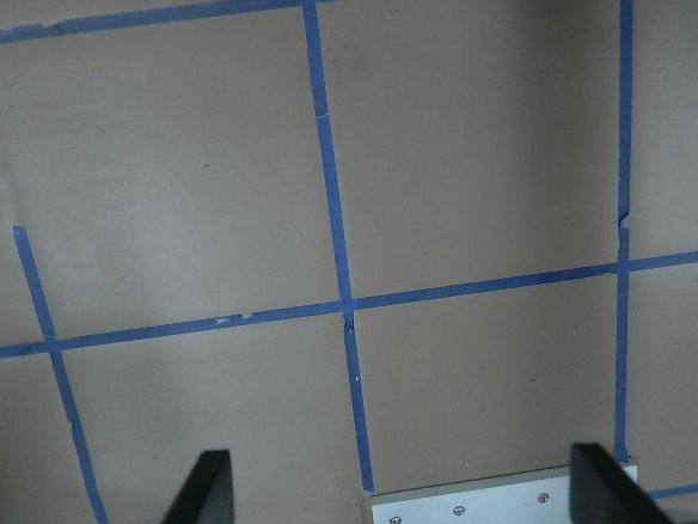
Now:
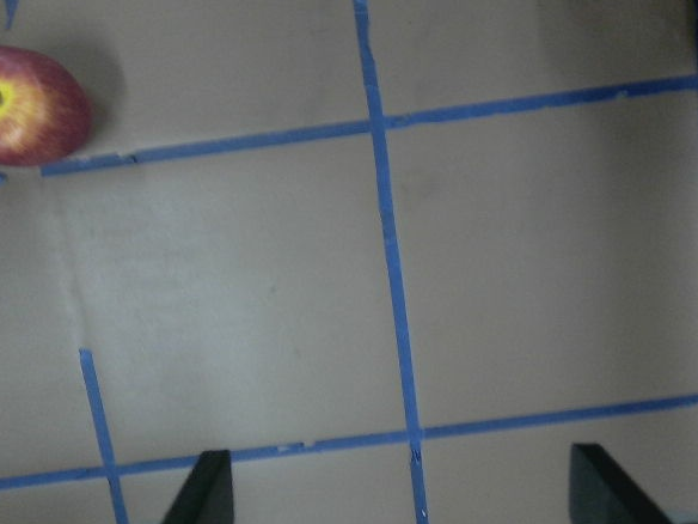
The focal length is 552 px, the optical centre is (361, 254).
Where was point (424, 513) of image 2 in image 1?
[358, 379]
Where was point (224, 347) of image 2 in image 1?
[160, 223]
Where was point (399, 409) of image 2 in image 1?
[333, 282]
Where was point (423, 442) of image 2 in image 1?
[356, 312]
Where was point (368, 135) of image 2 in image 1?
[299, 9]
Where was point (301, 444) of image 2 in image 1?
[239, 316]
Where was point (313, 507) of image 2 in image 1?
[253, 377]
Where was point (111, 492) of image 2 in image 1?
[54, 367]
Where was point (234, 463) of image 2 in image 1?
[176, 337]
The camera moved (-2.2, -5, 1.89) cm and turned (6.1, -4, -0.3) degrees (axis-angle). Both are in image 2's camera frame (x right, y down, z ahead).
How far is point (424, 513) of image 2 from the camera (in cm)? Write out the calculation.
In image 1: (358, 379)
Lens distortion: small
With the camera's turn undone = (358, 379) rotated by (-6.1, 4, 0.3) degrees = (396, 443)
Parallax in y = 443 − 513 = -70 px
Pixels from centre = 443 − 254 = 189 px
Depth = (focal length × move down − pixels from centre × move ahead) ÷ parallax = (552 × (-5) − 189 × 1.89) ÷ (-70) = (-2760 − 357.21) ÷ (-70) = -3117.21 ÷ (-70) = 44.5 cm
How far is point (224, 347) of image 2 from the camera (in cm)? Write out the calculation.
In image 1: (160, 223)
Lens distortion: small
With the camera's turn undone = (160, 223) rotated by (-6.1, 4, 0.3) degrees = (203, 281)
Parallax in y = 281 − 347 = -66 px
Pixels from centre = 281 − 254 = 27 px
Depth = (focal length × move down − pixels from centre × move ahead) ÷ parallax = (552 × (-5) − 27 × 1.89) ÷ (-66) = (-2760 − 51.03) ÷ (-66) = -2811.03 ÷ (-66) = 42.6 cm
